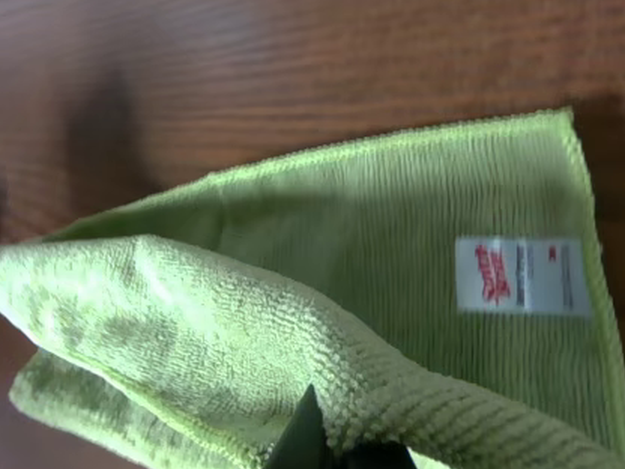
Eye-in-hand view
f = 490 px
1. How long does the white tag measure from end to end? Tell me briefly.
3.6 centimeters or so.
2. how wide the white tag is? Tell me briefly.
Maybe 2.1 centimeters.
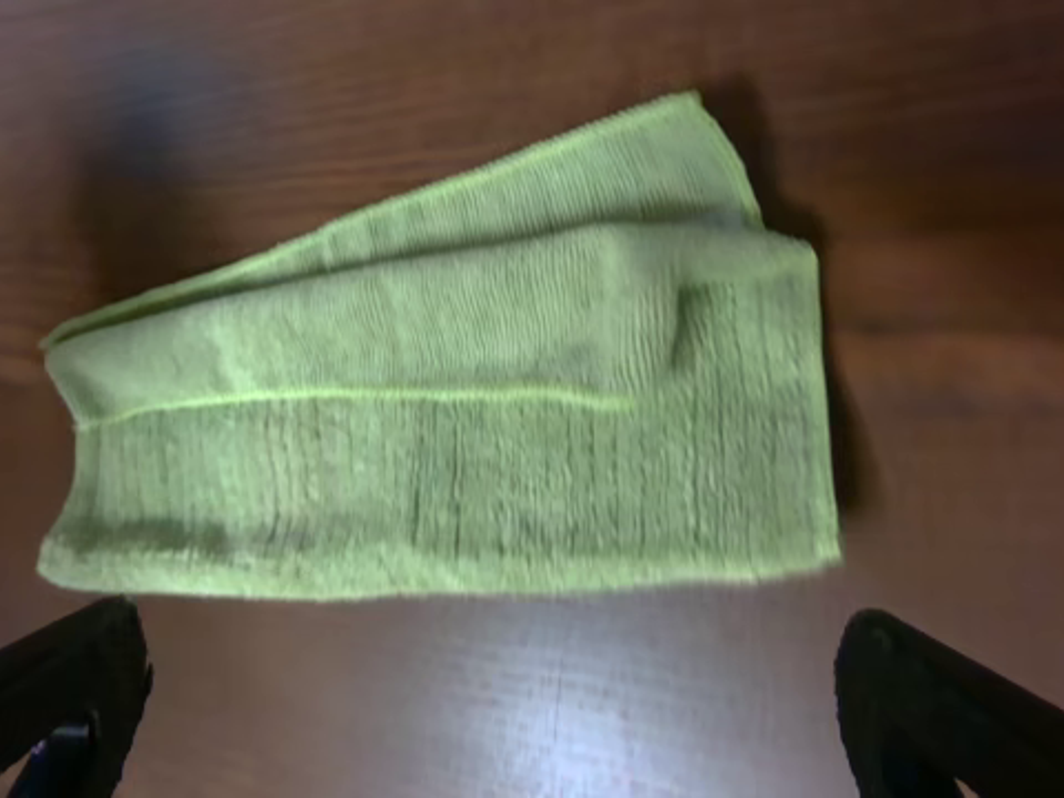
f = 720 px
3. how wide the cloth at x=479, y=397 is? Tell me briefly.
Maybe 13.4 centimeters.
